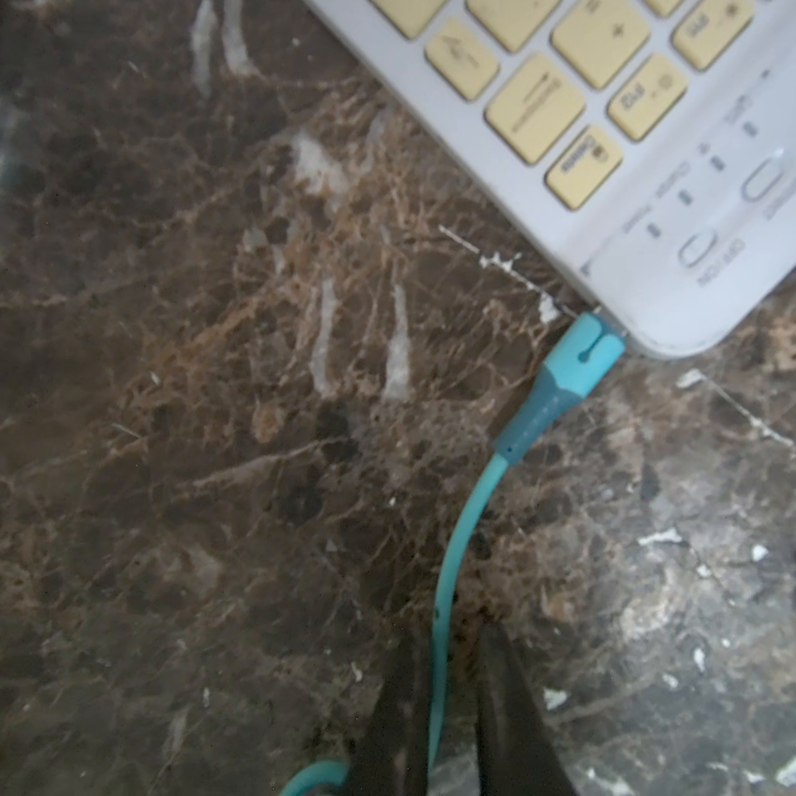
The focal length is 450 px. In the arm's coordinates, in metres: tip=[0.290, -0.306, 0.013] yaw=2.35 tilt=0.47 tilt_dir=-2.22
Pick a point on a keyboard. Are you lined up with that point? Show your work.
Keyboard: at (675, 136)
Going straight down, the gripper lands at: (452, 642)
Offset right in the image ≈ 0.044 m
Offset up in the image ≈ 0.097 m
Image right, in the arm's axes = (cos(yaw), sin(yaw)) = (cos(2.35), sin(2.35)) = (-0.703, 0.711)
Image up, in the arm's axes = (-sin(yaw), cos(yaw)) = (-0.711, -0.703)
Move = offset right × image right + offset up × image up = 0.044 × (-0.703, 0.711) + 0.097 × (-0.711, -0.703) = (-0.100, -0.037) m
Target = tip + move = (0.290, -0.306) + (-0.100, -0.037) = (0.190, -0.343) m
Distance to move = √((-0.100)² + (-0.037)²) = 0.107 m
Lined up (within 0.02 m)? 0.107 ≥ 0.02, so no
